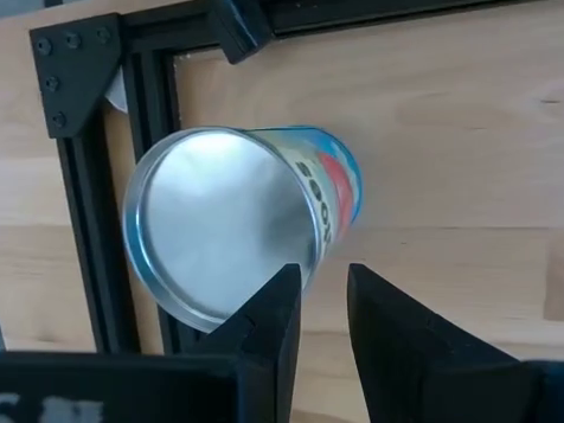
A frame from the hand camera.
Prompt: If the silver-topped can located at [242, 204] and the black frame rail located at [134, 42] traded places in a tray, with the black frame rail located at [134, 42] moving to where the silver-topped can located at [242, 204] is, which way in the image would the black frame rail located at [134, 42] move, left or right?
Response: Right.

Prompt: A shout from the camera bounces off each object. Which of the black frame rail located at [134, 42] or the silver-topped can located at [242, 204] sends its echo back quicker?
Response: The silver-topped can.

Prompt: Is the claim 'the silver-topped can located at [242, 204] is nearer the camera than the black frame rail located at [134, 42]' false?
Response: No.

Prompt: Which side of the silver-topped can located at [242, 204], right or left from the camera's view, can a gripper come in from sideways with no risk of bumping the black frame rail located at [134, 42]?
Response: Right.

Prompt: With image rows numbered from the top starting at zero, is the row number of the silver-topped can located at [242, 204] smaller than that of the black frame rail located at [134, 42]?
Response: No.

